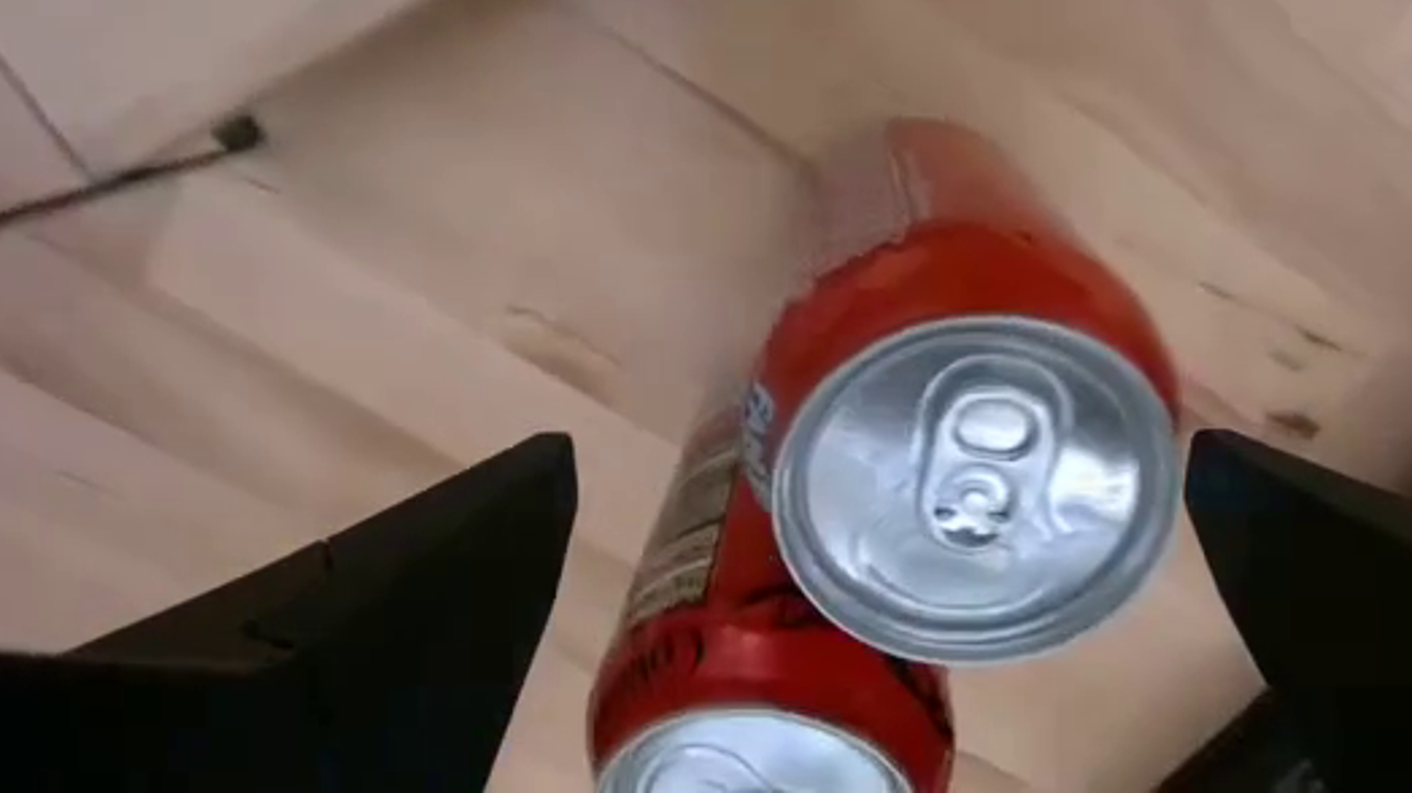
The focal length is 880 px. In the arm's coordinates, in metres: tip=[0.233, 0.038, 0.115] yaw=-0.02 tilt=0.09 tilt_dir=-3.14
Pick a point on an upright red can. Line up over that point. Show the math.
Upright red can: at (965, 478)
Spot straight below the gripper: (892, 459)
Offset right in the image ≈ 0.009 m
Offset up in the image ≈ -0.002 m
Image right, in the arm's axes = (cos(yaw), sin(yaw)) = (cos(-0.02), sin(-0.02)) = (1.000, -0.020)
Image up, in the arm's axes = (-sin(yaw), cos(yaw)) = (0.020, 1.000)
Move = offset right · image right + offset up · image up = 0.009 · (1.000, -0.020) + (-0.002) · (0.020, 1.000) = (0.009, -0.002) m
Goal = tip + move = (0.233, 0.038) + (0.009, -0.002) = (0.242, 0.036) m
Distance to move = √(0.009² + (-0.002)²) = 0.009 m
Lined up already (within 0.02 m)? 0.009 < 0.02, so yes
